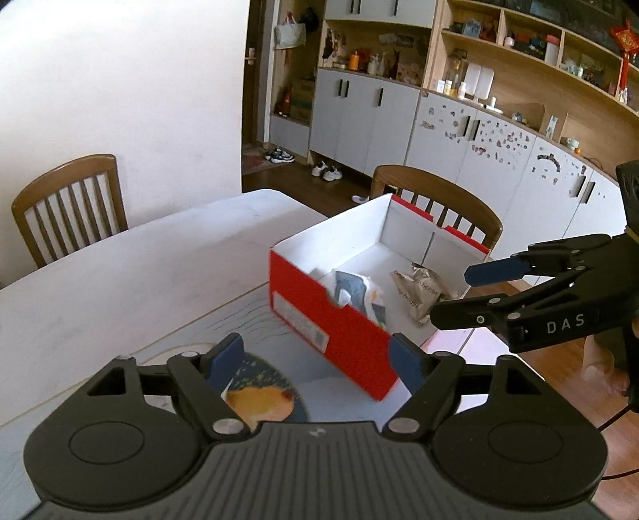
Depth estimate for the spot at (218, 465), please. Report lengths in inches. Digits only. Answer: 1.8
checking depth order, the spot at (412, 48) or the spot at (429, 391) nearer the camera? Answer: spot at (429, 391)
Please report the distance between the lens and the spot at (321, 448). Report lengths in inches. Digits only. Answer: 2.1
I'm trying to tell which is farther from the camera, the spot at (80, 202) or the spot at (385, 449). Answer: spot at (80, 202)
